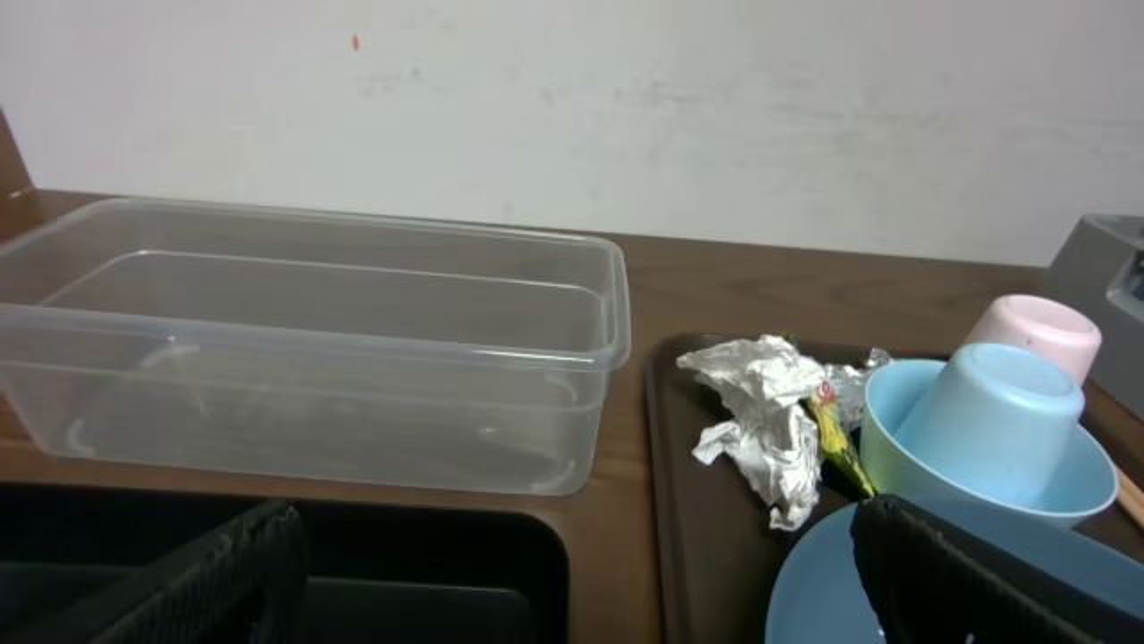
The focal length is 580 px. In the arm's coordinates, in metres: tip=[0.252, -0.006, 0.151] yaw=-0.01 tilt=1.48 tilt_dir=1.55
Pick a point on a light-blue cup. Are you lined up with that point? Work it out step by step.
Light-blue cup: at (991, 421)
Spot straight below the gripper: below the picture
Offset right in the picture ≈ 0.209 m
Offset up in the picture ≈ 0.148 m
Picture right, in the arm's axes = (cos(yaw), sin(yaw)) = (cos(-0.01), sin(-0.01)) = (1.000, -0.010)
Picture up, in the arm's axes = (-sin(yaw), cos(yaw)) = (0.010, 1.000)
Move = offset right × picture right + offset up × picture up = 0.209 × (1.000, -0.010) + 0.148 × (0.010, 1.000) = (0.210, 0.146) m
Goal = tip + move = (0.252, -0.006) + (0.210, 0.146) = (0.462, 0.140) m
Length of the move = √(0.210² + 0.146²) = 0.256 m
Lined up (within 0.02 m)? 0.256 ≥ 0.02, so no
